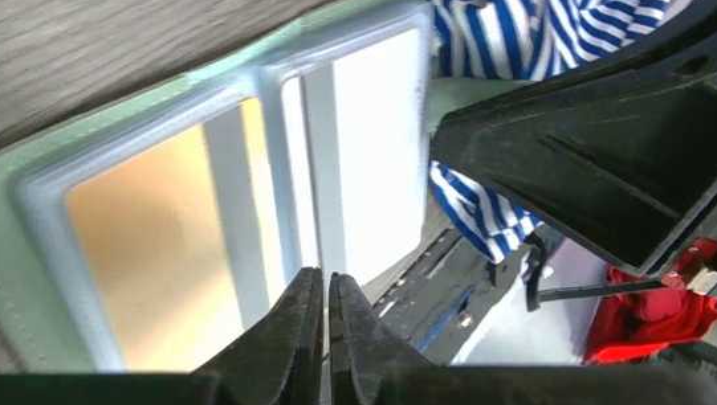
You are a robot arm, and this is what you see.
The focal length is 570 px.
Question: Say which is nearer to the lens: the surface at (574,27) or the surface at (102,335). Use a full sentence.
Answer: Of the surface at (102,335) and the surface at (574,27), the one nearer the lens is the surface at (102,335).

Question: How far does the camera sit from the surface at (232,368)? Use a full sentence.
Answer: The camera is separated from the surface at (232,368) by 8.1 centimeters.

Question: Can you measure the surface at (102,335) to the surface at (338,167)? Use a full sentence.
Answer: The straight-line distance between the surface at (102,335) and the surface at (338,167) is 8.4 centimeters.

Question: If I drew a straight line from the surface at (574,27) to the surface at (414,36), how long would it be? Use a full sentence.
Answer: The segment joining the surface at (574,27) and the surface at (414,36) has a length of 13.3 centimeters.

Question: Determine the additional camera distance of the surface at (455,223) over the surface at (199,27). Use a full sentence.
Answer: Behind the surface at (199,27), at a greater camera distance, sits the surface at (455,223), by 13.6 centimeters.

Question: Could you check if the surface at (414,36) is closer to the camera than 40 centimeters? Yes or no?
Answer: Yes.

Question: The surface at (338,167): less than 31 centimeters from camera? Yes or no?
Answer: Yes.

